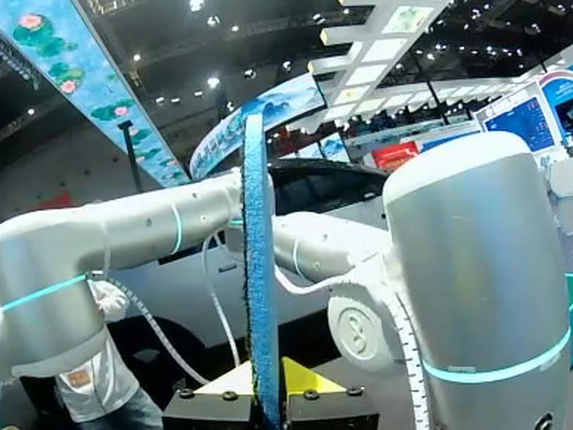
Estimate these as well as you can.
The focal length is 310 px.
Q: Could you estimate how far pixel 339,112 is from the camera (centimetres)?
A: About 750 centimetres from the camera.
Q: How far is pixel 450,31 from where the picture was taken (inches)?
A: 242 inches from the camera.
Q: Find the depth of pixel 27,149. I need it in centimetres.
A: 519 centimetres, roughly.
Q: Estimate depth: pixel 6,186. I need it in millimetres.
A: I'd estimate 4987 millimetres.
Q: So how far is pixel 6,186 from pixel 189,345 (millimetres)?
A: ~6382 millimetres
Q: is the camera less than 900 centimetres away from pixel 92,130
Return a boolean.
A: true
